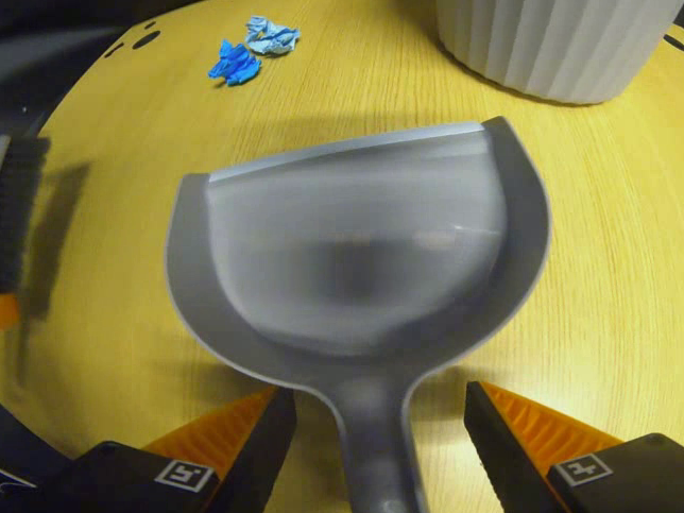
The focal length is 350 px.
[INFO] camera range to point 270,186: 0.188 m
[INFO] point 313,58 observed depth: 0.240 m
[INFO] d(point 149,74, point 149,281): 0.300 m
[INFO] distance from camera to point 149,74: 0.298 m
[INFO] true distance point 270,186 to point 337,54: 0.156 m
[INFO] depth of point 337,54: 0.236 m
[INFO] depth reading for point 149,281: 0.193 m
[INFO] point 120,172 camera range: 0.239 m
